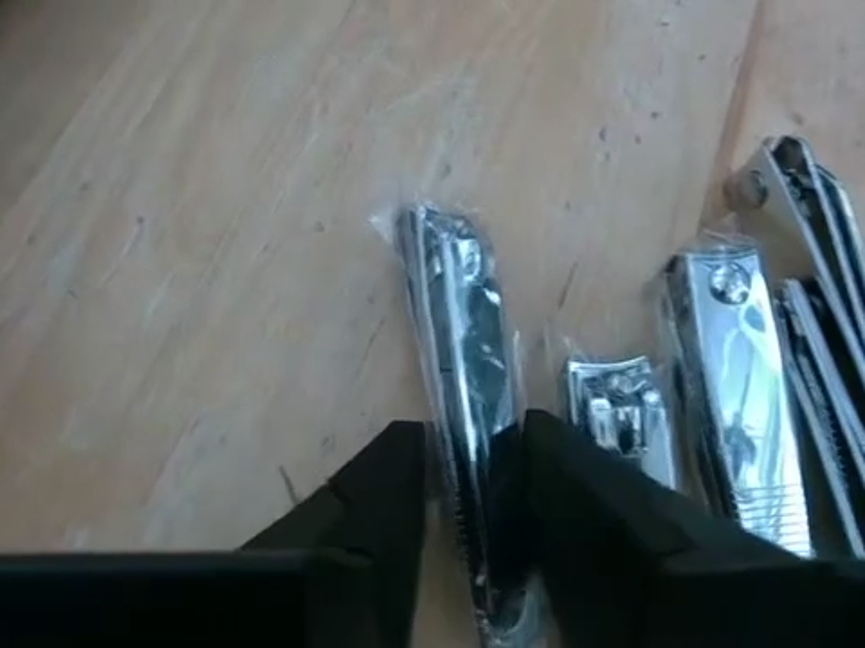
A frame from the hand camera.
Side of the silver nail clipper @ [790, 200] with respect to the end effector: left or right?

Right

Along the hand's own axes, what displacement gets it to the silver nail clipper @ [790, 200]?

Right 5.5 cm; up 4.2 cm; forward 0.6 cm

